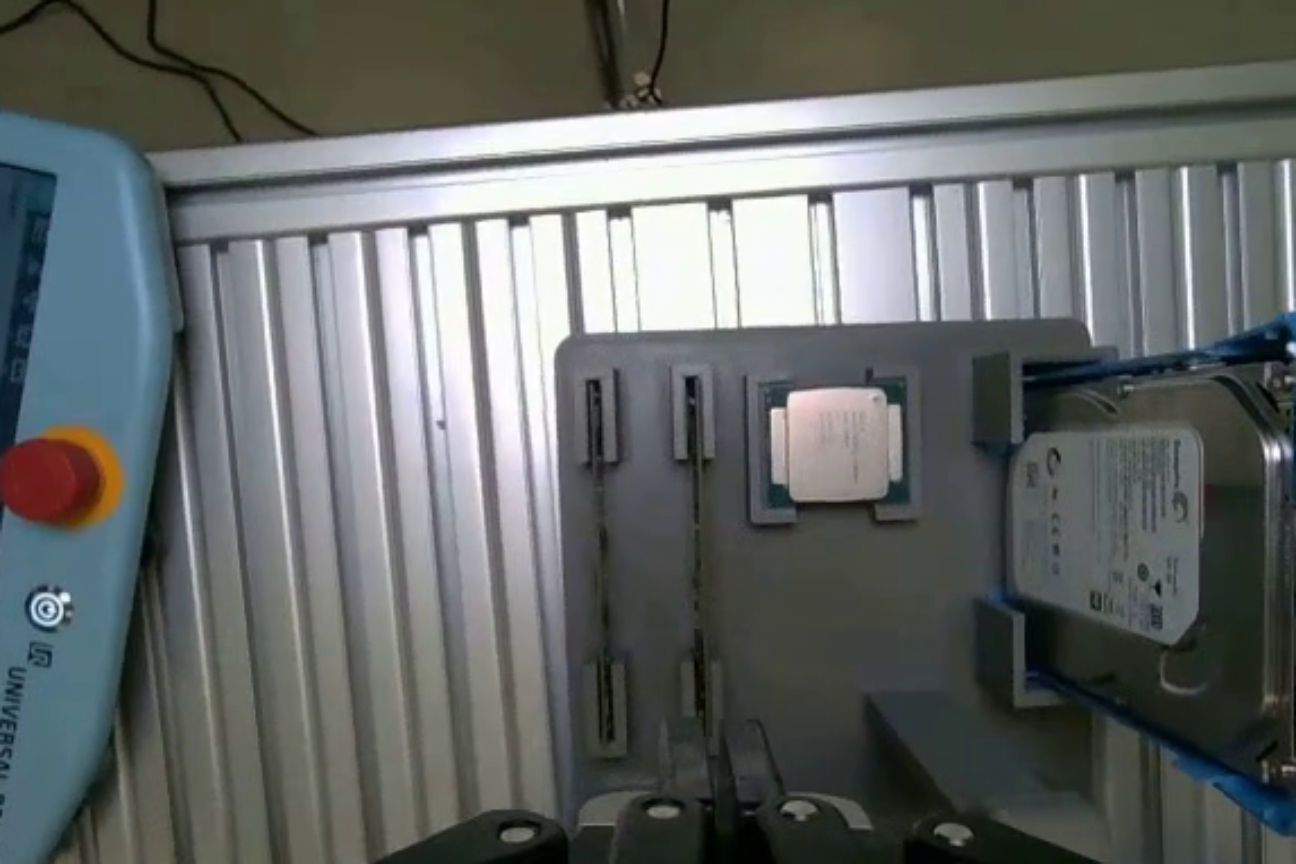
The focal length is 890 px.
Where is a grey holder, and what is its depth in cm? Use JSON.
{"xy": [874, 666], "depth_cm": 35.1}
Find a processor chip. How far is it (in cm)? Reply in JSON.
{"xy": [835, 439], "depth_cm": 33.3}
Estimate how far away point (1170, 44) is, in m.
1.147
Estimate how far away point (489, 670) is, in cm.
36.1
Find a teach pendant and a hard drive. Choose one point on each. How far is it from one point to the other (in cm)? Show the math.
Teach pendant: at (12, 487), depth ≈ 30.1 cm
Hard drive: at (1152, 566), depth ≈ 24.7 cm
Offset across the image ≈ 35.9 cm
Depth offset = 30.1 - 24.7 = 5.4 cm
Distance = √(offset across the image² + depth offset²) = √(35.9² + 5.4²) = 36.3 cm
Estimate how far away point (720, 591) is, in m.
0.350
